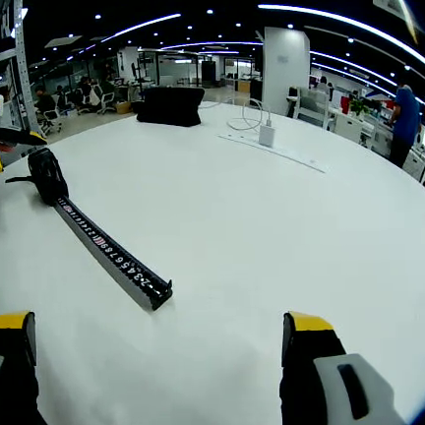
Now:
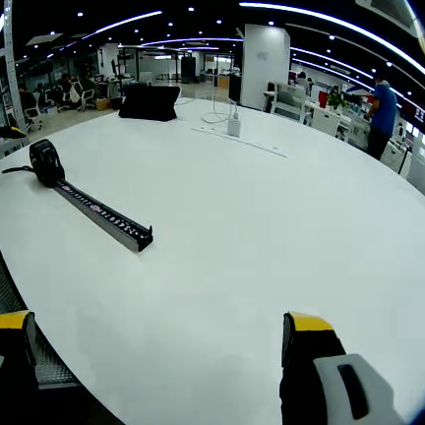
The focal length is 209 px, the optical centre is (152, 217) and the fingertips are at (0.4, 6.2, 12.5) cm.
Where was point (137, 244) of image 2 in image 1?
[150, 302]
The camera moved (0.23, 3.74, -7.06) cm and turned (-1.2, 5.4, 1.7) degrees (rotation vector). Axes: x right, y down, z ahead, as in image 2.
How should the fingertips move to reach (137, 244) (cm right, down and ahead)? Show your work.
Match in image 1: (150, 302)
Lens distortion: small
With the camera's turn undone = (150, 302) rotated by (1.2, -5.4, -1.7) degrees = (133, 298)
Disparity in y = 298 - 244 = 54 px
Pixels from centre = 298 - 217 = 81 px
Depth = (focal length · move down - pixels from centre · move ahead) / disparity = (209 · 3.74 - 81 · (-7.06)) / 54 = (781.66 - (-571.86)) / 54 = 1353.52 / 54 = 25.1 cm
Right of the camera = (x - centre x) · depth / focal length = (137 - 152) · 25.1 / 209 = -1.8 cm
Down from the camera = (y - centre y) · depth / focal length = (244 - 217) · 25.1 / 209 = 3.2 cm
Offset = (right, down, depth) - fingertips = (-1.8, 3.2, 25.1) - (0.4, 6.2, 12.5) = (-2.2, -3.0, 12.6) cm
Would closing now pinch that exact spot? no
